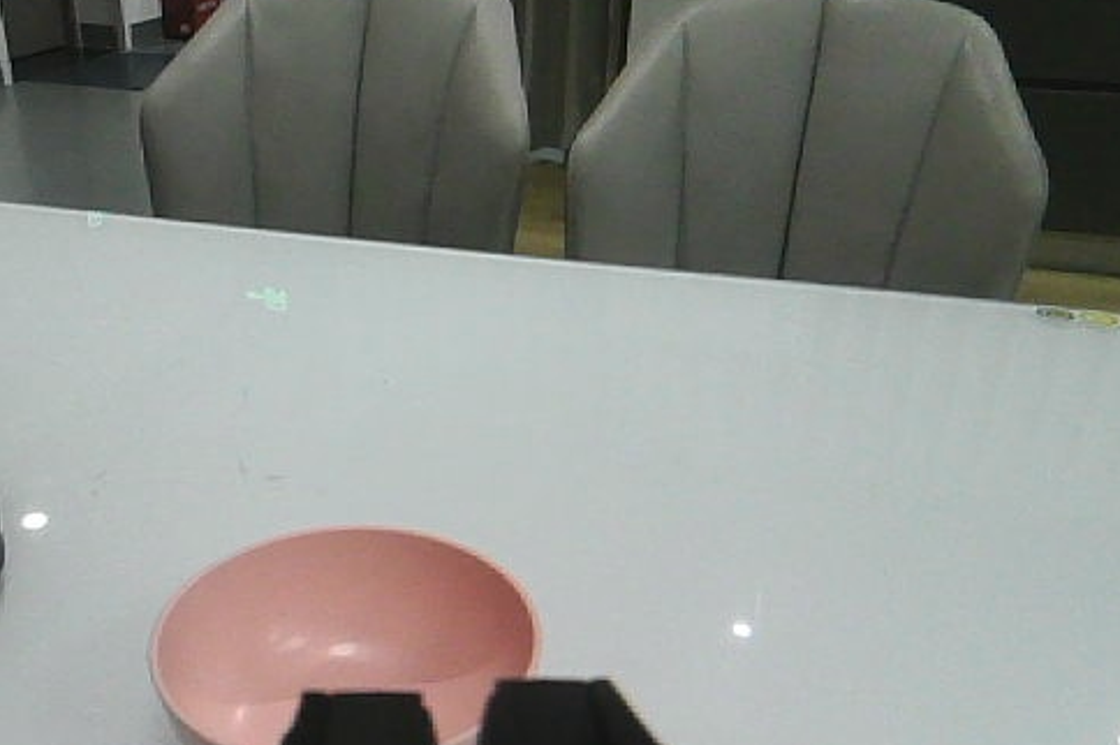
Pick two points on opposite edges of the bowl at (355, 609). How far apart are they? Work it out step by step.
Physical size: about 13.4 cm
Edge pixels: (154, 673), (538, 648)
Size in the image = sqrt((538 - 154)^2 + (673 - 648)^2) = 385 px
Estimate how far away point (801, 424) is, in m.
0.656
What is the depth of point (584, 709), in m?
0.107
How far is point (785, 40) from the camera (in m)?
1.189
